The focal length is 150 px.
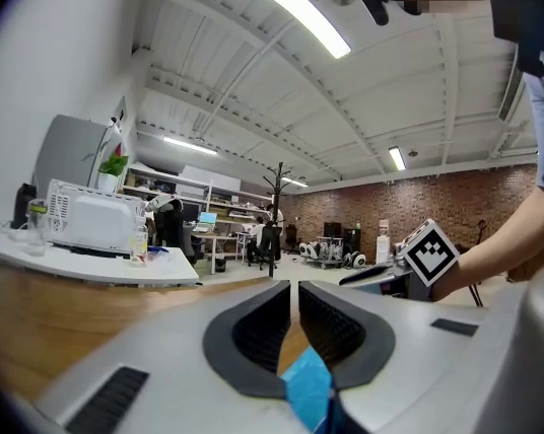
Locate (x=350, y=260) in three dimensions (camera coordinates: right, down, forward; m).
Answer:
(1.927, 1.105, 3.457)

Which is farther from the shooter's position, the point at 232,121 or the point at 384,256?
the point at 384,256

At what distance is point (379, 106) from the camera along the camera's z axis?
1599mm

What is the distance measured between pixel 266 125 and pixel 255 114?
1.122 ft

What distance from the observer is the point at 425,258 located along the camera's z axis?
139mm

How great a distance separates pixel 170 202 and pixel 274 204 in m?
1.173

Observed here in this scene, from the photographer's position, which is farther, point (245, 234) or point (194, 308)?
point (245, 234)

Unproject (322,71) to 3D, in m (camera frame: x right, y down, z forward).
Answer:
(0.558, -1.736, 1.300)

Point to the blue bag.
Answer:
[311, 396]

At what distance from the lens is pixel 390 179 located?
3.261 metres

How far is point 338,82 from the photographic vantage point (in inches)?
55.33

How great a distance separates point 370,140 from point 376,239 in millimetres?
2515

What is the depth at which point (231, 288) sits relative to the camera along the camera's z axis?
1.635 ft

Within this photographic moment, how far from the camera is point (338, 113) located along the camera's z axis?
1785 mm

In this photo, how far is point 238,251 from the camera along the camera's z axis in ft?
11.864

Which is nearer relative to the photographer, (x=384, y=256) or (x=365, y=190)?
(x=384, y=256)

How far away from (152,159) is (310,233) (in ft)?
16.141

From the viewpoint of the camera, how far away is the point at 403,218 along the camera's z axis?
3022 millimetres
